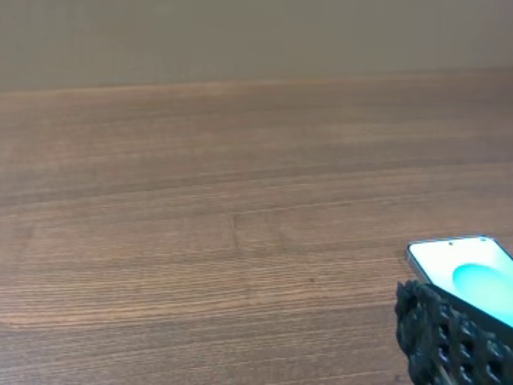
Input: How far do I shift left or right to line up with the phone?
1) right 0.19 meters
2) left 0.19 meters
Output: 1
